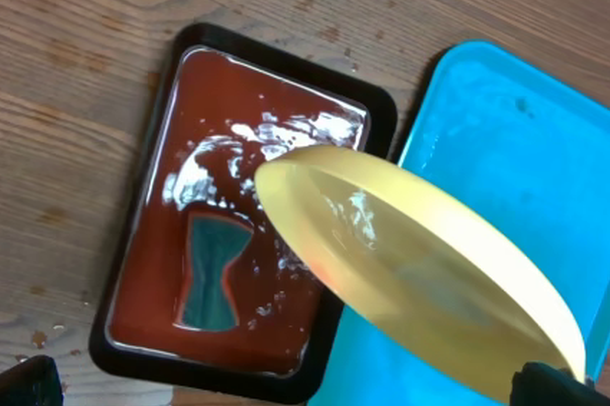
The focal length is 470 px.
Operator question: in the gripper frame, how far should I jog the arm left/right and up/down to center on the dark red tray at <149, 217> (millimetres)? The in-plane displacement from the gripper axis to the dark red tray at <149, 217> amounts to 110 mm to the left and 92 mm down.
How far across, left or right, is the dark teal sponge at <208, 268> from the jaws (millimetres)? Compared with the fingertips, the dark teal sponge at <208, 268> sits off to the side by 64 mm to the left.
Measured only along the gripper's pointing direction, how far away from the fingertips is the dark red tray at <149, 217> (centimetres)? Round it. The axial distance from the jaws to the dark red tray at <149, 217> is 26 cm.
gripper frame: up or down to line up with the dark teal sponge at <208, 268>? In the gripper's own frame, pointing straight at the dark teal sponge at <208, 268> requires the gripper to move down.
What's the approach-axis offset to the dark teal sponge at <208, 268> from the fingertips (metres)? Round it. Ignoring sideways offset, the dark teal sponge at <208, 268> is ahead of the fingertips along the gripper's pointing direction by 0.25 m.
